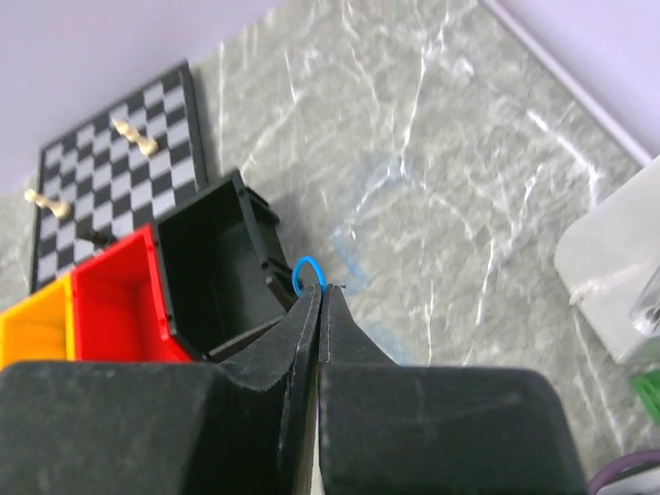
What's the as-the-crow-flies distance from the surface at <597, 288> to the surface at <338, 258> (metres)? Format: JSON Answer: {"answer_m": 0.239}
Looking at this photo, is the surface at <625, 205> farther from the camera than the surface at <603, 65>? Format: JSON Answer: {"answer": false}
Between the surface at <230, 47> and the surface at <405, 231>, how far is it (metres)? Format: JSON Answer: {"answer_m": 0.438}
What's the camera depth reading for the surface at <230, 47> (metres)? Format: JSON Answer: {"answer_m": 0.635}
Which is the far one, the surface at <597, 288> or the surface at <296, 123>? Format: JSON Answer: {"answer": "surface at <296, 123>"}
